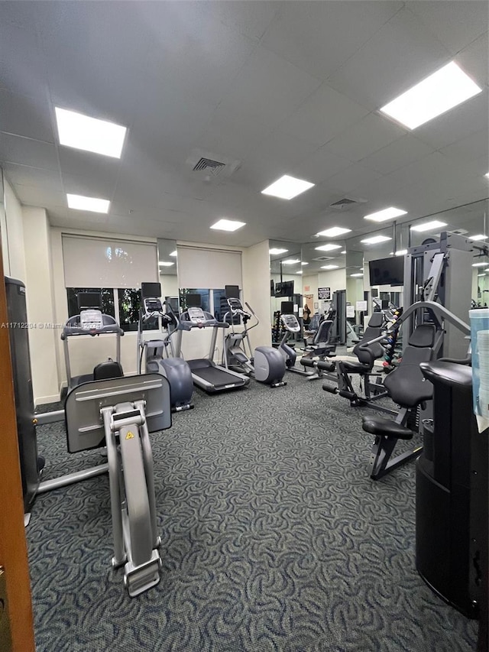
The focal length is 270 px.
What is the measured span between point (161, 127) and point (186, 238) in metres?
4.09

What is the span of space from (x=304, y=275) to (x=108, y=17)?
10.9 meters

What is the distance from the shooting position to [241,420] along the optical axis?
3.57m

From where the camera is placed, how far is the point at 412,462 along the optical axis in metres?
2.51

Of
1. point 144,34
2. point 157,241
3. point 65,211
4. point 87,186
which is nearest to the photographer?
point 144,34

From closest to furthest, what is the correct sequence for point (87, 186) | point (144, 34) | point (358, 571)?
point (358, 571)
point (144, 34)
point (87, 186)

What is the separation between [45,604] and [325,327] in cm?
558

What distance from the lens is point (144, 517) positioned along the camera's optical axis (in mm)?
1410

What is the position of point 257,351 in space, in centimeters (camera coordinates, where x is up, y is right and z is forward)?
(-50, 26, 523)

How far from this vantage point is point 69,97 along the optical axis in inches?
92.5

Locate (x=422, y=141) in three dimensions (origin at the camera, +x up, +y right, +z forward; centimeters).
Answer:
(213, 206, 314)

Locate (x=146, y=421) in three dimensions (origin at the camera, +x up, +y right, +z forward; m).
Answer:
(-0.61, -0.62, 1.72)

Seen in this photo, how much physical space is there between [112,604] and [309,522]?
1207mm

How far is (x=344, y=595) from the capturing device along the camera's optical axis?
1.38 m

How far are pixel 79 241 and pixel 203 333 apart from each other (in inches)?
135

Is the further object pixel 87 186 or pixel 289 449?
pixel 87 186

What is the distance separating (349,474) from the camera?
7.69 ft

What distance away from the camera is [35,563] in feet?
5.24

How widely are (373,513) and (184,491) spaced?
4.66 feet

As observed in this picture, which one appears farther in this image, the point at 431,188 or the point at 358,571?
the point at 431,188

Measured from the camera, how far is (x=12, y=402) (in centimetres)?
61

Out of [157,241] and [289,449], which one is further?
[157,241]

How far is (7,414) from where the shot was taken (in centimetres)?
59
